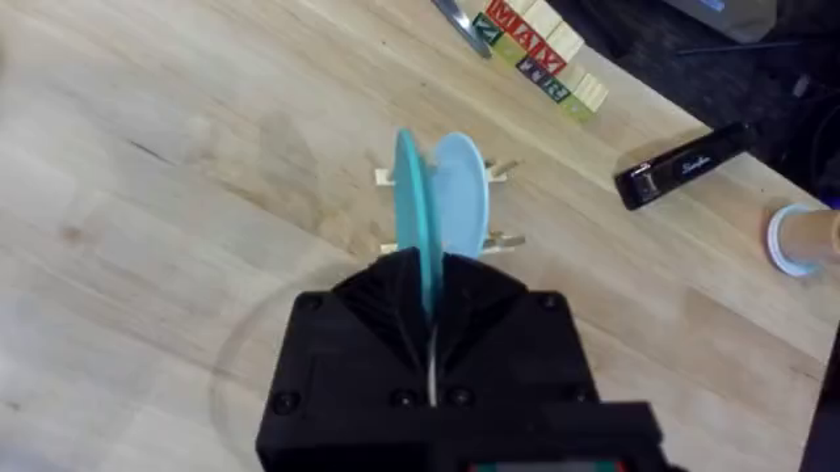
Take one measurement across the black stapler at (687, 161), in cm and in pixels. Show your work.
Physical size ≈ 16.3 cm
Edges: (620, 195), (750, 130)
Size in pixels = √((750 − 620)² + (195 − 130)²) = 145 px
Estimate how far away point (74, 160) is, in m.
0.378
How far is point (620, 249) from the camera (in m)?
0.501
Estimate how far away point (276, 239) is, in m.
0.411
